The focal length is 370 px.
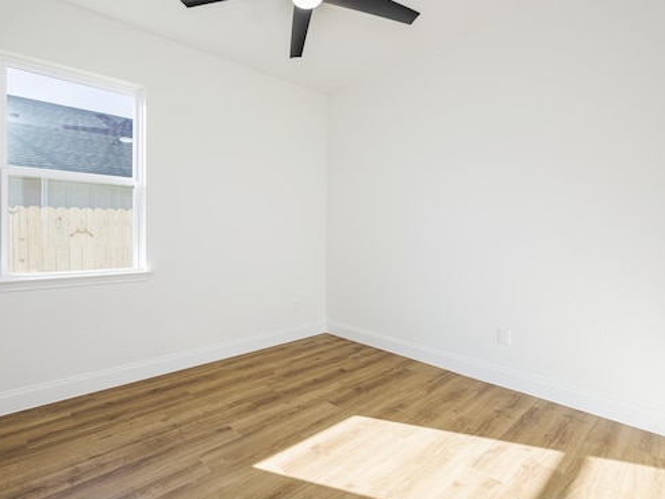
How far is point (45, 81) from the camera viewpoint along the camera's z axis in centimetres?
233

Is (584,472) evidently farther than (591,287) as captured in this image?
No

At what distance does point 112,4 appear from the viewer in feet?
7.72

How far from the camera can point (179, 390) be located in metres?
2.65

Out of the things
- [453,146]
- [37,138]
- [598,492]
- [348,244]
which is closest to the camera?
[598,492]

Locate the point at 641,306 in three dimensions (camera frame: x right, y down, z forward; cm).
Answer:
(185, 34, 247)

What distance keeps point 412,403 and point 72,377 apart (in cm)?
238

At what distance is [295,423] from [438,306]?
1.67 metres

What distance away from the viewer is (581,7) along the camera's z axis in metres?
2.56

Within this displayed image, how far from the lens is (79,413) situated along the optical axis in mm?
2256

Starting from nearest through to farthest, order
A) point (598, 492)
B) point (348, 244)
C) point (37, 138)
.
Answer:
point (598, 492) → point (37, 138) → point (348, 244)

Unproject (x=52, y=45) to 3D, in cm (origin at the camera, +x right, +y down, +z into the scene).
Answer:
(-190, -139, 226)

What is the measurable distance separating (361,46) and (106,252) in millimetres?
2679

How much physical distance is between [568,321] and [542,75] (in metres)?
1.73

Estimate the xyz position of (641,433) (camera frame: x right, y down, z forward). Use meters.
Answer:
(1.80, 1.07, 2.43)

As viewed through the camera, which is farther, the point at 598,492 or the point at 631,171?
the point at 631,171

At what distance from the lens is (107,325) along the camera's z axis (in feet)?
8.57

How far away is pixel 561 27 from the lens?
2.65 m

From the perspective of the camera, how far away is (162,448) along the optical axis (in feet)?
6.43

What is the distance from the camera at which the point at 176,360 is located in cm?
299

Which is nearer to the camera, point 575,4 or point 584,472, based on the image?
point 584,472

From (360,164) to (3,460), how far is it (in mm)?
3519

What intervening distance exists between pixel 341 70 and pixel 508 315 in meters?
2.64
